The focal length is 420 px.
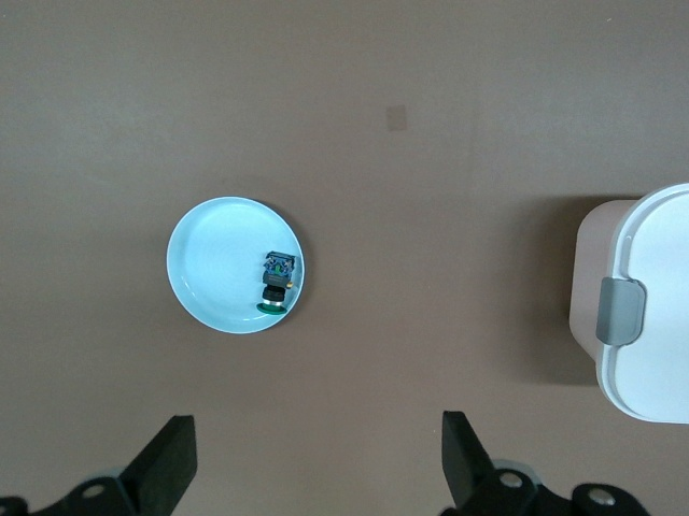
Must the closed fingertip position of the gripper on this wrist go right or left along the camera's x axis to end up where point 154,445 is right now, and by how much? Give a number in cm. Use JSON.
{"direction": "left", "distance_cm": 4.8}

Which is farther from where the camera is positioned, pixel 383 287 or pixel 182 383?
pixel 182 383

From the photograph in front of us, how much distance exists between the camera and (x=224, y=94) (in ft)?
1.706

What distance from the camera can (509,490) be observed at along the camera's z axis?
99mm

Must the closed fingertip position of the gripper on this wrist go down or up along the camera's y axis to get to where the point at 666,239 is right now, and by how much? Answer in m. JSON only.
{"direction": "up", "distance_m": 0.083}

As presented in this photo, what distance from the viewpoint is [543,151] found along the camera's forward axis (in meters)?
0.506

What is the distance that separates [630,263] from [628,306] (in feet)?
0.133

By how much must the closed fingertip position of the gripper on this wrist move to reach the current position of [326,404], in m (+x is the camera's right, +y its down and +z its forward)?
(-0.020, 0.141, 0.431)

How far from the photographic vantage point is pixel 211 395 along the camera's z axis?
607mm

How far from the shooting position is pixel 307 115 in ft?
1.700

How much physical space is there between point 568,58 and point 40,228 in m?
0.718

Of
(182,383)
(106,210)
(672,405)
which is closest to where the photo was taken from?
(672,405)

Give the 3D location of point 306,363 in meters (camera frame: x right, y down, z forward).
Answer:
(-0.058, 0.142, 0.586)

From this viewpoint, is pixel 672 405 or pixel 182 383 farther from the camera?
pixel 182 383

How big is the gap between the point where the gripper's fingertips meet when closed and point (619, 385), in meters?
0.367

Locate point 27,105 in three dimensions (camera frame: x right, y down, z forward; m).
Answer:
(-0.419, -0.205, 0.541)

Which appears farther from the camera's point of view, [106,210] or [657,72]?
[106,210]

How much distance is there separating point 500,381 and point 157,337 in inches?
19.07

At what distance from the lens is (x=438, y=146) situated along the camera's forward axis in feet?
1.687

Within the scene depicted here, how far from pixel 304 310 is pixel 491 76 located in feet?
1.233

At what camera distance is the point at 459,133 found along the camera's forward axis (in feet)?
1.670

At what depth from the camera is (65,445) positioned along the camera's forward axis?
64.3 cm

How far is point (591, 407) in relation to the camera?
567mm

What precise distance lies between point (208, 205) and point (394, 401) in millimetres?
368

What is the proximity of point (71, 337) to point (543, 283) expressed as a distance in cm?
66.5

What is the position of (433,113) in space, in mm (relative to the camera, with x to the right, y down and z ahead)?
(104, -182, 507)

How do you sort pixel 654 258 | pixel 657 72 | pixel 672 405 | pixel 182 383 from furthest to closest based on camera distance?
1. pixel 182 383
2. pixel 657 72
3. pixel 672 405
4. pixel 654 258
